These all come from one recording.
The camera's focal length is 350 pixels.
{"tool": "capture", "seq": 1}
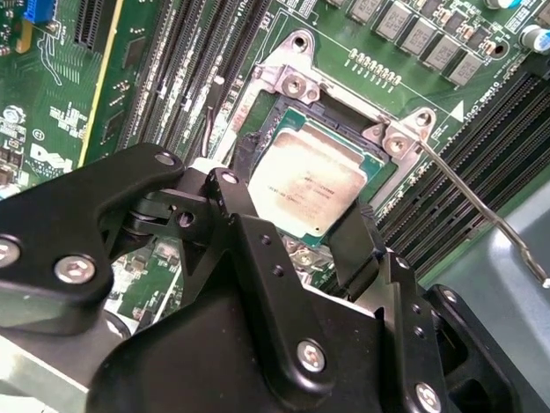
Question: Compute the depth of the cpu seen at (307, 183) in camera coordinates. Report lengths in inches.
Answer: About 5.8 in

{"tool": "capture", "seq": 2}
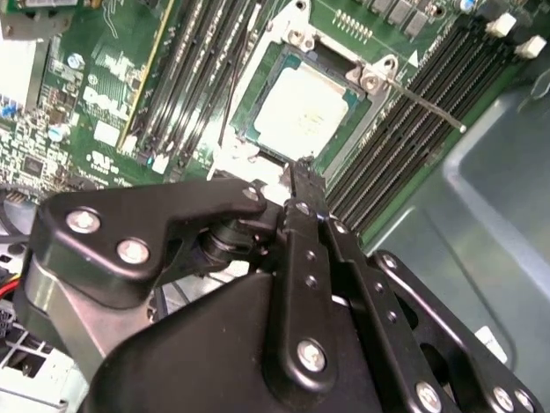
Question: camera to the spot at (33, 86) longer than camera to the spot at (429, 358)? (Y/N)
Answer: Y

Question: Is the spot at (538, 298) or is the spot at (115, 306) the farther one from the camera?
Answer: The spot at (538, 298)

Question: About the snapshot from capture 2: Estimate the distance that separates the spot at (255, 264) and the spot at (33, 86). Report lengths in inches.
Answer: About 6.6 in

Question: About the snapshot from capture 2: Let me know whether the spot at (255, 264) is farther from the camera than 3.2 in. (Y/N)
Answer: Y

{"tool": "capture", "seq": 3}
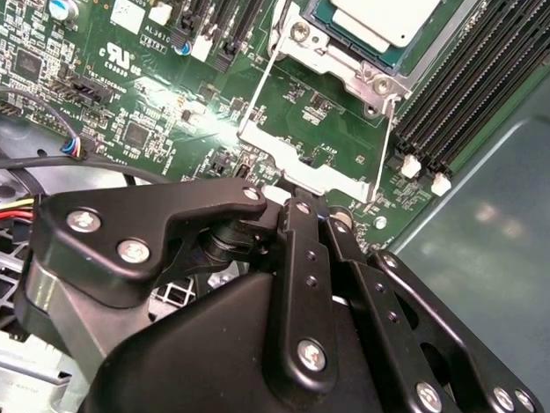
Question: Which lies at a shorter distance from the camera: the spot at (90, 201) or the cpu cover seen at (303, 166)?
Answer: The spot at (90, 201)

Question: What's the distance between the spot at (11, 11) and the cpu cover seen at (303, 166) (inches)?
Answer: About 6.0 in

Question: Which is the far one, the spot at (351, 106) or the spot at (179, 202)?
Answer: The spot at (351, 106)

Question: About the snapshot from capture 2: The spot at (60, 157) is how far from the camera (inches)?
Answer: About 8.6 in

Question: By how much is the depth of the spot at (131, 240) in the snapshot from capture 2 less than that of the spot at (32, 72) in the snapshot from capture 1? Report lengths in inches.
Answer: 2.5 in

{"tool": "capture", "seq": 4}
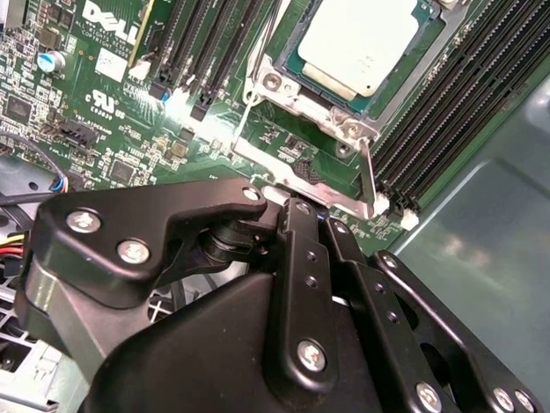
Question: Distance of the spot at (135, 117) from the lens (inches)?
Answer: About 7.1 in

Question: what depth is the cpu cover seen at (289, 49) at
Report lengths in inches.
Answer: About 6.3 in

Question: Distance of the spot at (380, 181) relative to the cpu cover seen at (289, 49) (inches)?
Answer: About 3.3 in

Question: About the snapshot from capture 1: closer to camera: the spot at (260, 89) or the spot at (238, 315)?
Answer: The spot at (238, 315)

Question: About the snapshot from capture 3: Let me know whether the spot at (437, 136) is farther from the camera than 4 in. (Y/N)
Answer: Y

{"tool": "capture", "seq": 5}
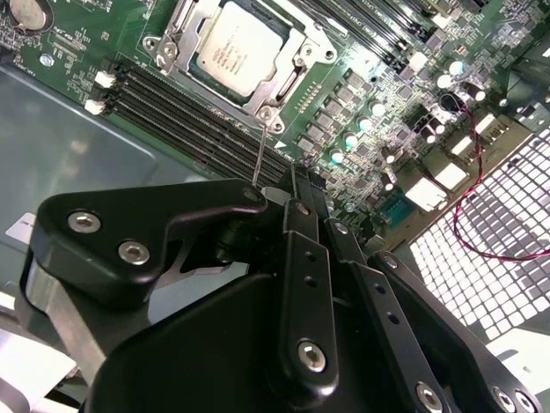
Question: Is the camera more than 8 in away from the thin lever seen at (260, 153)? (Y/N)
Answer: Y

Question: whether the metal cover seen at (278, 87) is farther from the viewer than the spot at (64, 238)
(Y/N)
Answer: Y

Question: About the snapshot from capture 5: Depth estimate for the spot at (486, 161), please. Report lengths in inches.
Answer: About 8.5 in

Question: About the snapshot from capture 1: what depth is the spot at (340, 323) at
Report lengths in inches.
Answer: About 3.4 in

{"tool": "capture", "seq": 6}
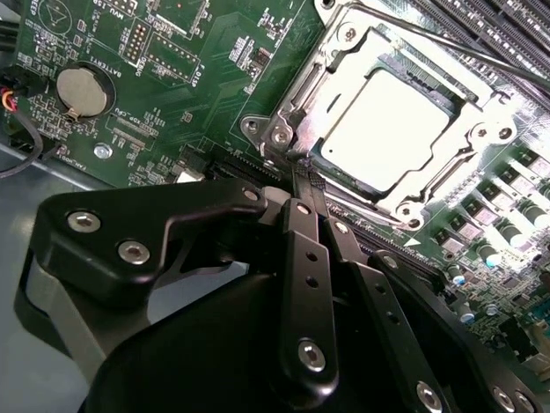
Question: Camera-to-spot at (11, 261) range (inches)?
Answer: About 7.6 in

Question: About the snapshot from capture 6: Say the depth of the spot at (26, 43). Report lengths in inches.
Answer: About 5.4 in

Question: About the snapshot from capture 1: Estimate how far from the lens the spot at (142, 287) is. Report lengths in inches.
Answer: About 8.0 in

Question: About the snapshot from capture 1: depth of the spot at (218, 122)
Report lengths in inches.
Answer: About 5.6 in

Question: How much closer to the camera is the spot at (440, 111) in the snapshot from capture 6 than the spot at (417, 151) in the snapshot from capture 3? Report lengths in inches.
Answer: 1.4 in

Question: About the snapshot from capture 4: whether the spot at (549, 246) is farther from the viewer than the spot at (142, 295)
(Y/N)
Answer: Y

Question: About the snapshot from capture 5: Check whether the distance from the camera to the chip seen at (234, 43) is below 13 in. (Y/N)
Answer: Y

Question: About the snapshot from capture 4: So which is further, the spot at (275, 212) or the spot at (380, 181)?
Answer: The spot at (380, 181)

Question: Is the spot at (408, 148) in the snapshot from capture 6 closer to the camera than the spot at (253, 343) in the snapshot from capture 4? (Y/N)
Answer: N

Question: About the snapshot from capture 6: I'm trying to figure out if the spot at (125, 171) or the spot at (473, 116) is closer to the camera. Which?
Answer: The spot at (473, 116)

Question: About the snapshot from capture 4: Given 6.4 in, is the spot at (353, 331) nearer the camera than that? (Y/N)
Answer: Y

